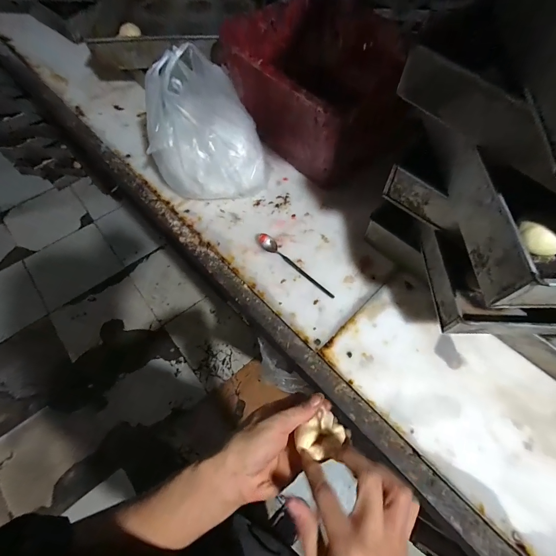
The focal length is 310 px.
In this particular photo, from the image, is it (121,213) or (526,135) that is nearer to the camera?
(526,135)

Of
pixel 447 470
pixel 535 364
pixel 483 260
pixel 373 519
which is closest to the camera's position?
pixel 373 519

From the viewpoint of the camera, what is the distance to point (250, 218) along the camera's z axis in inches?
25.12

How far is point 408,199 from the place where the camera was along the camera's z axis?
45.9cm

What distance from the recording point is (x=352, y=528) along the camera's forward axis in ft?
0.773

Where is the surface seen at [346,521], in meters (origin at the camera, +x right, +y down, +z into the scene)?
(0.052, 0.187, 0.240)

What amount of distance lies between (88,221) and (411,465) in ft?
6.185

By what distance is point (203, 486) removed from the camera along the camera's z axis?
11.14 inches

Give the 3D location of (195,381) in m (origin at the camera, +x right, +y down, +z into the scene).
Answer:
(-0.351, 0.436, 1.319)

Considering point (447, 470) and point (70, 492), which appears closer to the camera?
point (447, 470)

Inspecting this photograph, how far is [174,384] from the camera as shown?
1312 millimetres

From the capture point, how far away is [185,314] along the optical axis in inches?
57.34

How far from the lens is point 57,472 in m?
1.151

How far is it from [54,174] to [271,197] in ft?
5.349

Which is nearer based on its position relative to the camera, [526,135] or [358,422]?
[526,135]

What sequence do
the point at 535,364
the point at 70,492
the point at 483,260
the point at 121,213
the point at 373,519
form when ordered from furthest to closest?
1. the point at 121,213
2. the point at 70,492
3. the point at 535,364
4. the point at 483,260
5. the point at 373,519

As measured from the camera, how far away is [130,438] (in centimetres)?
123.0

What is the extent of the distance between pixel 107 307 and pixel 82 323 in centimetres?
12.5

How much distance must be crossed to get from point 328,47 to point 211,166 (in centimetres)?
43.5

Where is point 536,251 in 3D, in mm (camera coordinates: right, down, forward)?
(291, -30, 351)

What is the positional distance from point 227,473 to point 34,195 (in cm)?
204.8

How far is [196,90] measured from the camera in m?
0.516

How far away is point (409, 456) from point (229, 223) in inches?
19.72
